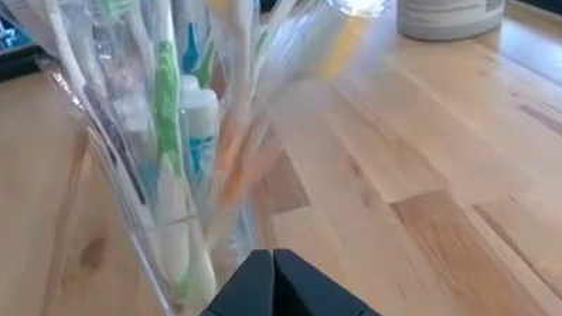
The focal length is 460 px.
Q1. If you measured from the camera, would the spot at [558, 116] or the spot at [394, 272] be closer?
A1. The spot at [394, 272]

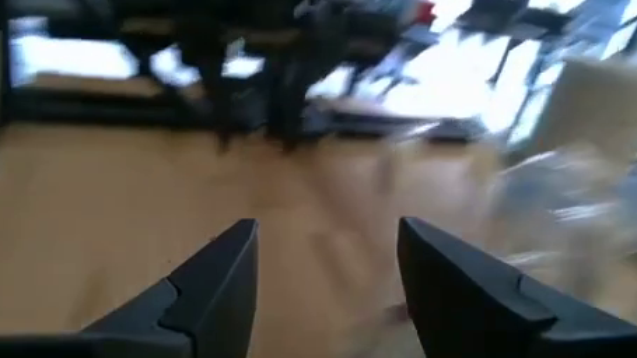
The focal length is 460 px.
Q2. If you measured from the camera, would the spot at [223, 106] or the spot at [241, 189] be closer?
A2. The spot at [223, 106]

